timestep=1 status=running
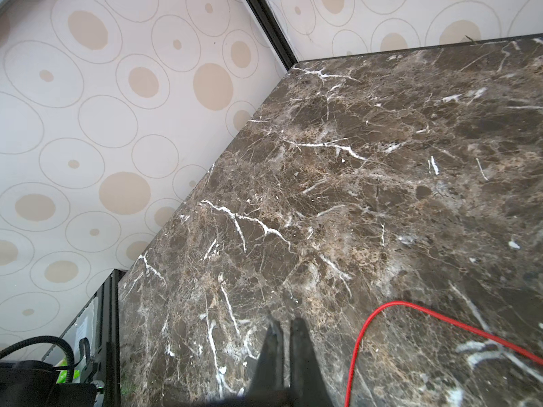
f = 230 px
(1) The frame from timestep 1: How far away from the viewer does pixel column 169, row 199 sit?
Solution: 65.3 centimetres.
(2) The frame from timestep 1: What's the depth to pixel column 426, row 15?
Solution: 34.5 centimetres.
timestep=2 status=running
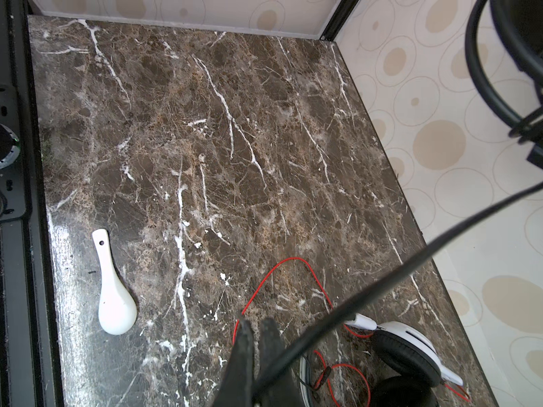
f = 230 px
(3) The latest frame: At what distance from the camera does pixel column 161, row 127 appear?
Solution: 40.1 centimetres.
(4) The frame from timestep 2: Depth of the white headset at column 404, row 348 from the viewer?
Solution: 36.6 centimetres.
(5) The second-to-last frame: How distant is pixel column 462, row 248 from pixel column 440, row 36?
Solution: 34.8 centimetres.
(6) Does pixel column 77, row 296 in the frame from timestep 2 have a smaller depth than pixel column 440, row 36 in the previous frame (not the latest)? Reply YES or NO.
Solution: YES.
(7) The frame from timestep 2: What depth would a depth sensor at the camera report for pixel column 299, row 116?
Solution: 54.1 centimetres.
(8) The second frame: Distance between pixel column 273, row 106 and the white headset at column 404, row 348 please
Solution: 48.6 centimetres.
